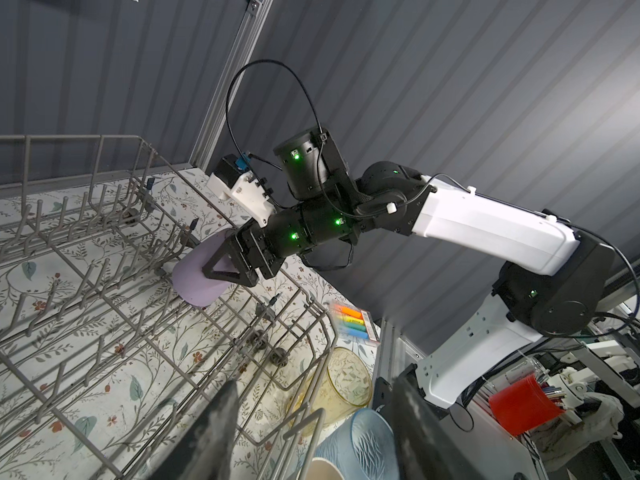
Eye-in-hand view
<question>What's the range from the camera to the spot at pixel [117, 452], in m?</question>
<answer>Around 0.303 m.</answer>
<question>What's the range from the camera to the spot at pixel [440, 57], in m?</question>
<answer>Around 0.577 m.</answer>
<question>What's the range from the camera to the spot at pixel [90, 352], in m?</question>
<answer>Around 0.351 m.</answer>
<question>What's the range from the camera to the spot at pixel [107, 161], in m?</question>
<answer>Around 0.585 m.</answer>
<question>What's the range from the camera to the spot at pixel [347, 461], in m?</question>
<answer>Around 0.330 m.</answer>
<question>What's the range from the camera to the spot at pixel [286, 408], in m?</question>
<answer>Around 0.455 m.</answer>
